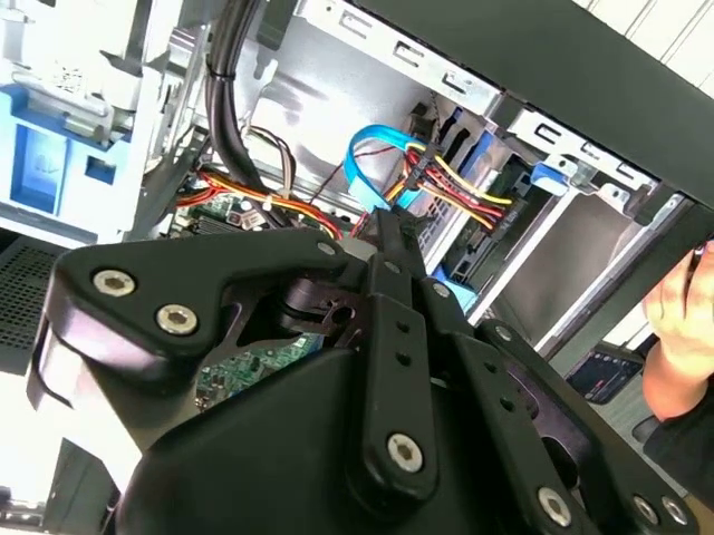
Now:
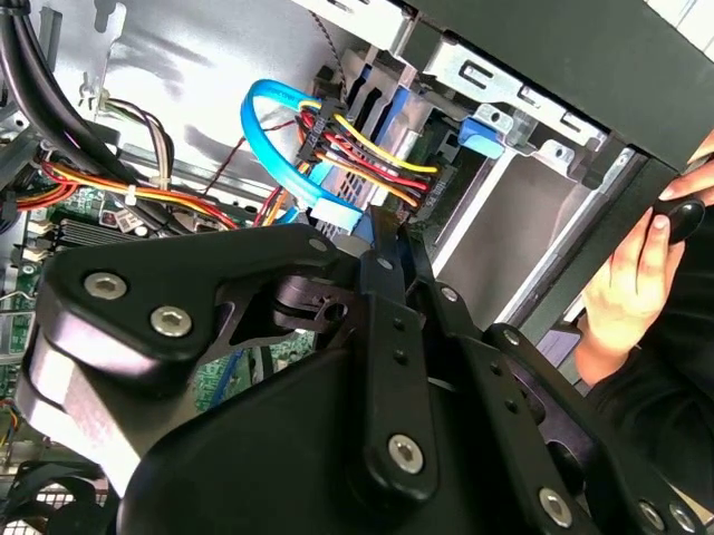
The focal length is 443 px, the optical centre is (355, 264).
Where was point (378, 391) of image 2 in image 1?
on the gripper
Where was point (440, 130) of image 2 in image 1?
[516, 170]
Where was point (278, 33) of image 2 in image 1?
[384, 76]
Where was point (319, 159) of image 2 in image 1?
[418, 188]
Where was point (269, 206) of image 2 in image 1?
[366, 219]
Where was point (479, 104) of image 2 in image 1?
[548, 154]
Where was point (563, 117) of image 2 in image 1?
[619, 167]
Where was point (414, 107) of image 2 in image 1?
[496, 150]
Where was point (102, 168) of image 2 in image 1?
[249, 181]
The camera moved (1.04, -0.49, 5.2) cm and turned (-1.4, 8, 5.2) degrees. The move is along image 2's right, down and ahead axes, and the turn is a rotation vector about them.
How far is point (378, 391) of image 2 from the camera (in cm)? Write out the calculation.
Same point in image 1: it moves with the camera, so can't triangulate
Estimated depth ≈ 7.3 cm
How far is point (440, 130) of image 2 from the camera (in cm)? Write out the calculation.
Same point in image 1: (516, 170)
Lens distortion: small
With the camera's turn undone = (516, 170) rotated by (1.4, -8, -5.2) degrees = (441, 151)
Parallax in y = 151 − 130 = 21 px
Pixels from centre = 151 − 264 = -113 px
Depth = (focal length × move down − pixels from centre × move ahead) ÷ parallax = (443 × (-0.49) − (-113) × 5.2) ÷ 21 = (-217.07 − (-587.6)) ÷ 21 = 370.53 ÷ 21 = 17.6 cm
